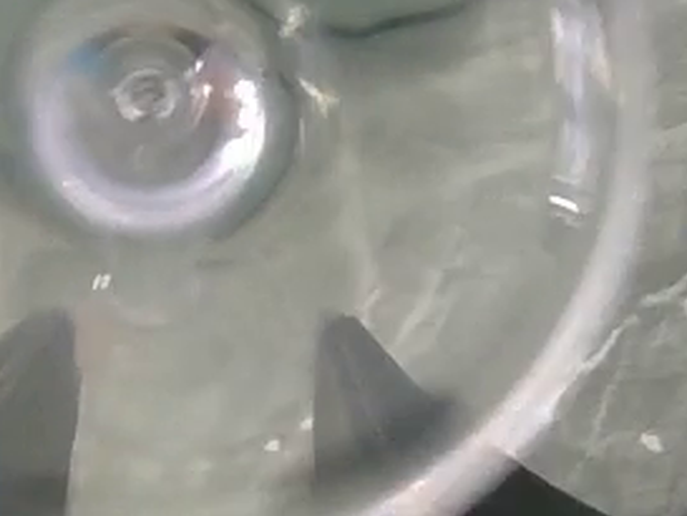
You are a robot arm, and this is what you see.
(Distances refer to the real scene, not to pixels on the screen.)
Question: Please give distance of pixel column 645, row 499 from pixel column 431, row 446.
Answer: 0.160 meters

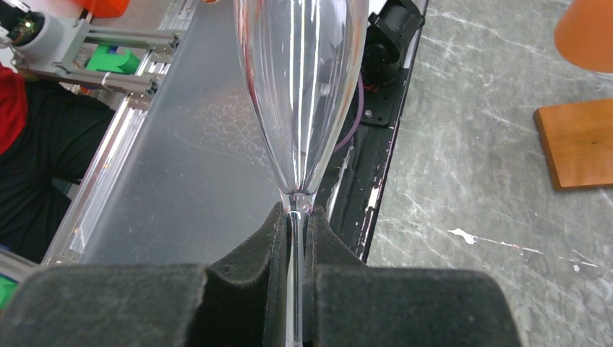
Question: Please give distance of pixel column 141, row 237 from pixel column 173, row 236.
Answer: 0.067 meters

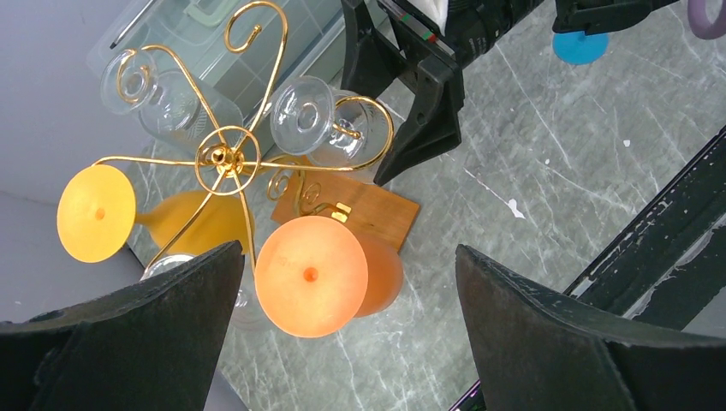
Question: Please give distance of pixel column 612, row 120 from pixel column 354, row 116.
Answer: 0.445 meters

